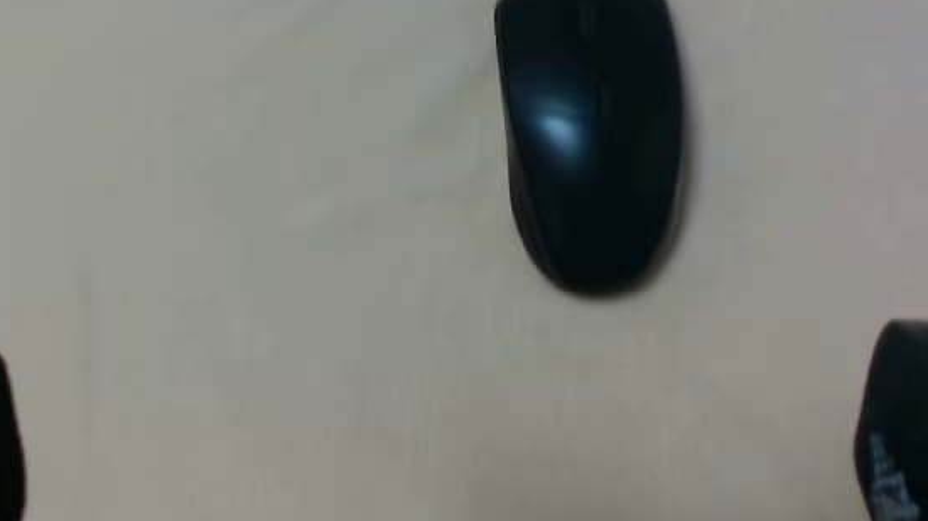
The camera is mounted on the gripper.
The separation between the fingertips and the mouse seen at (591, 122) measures 21.3 centimetres.
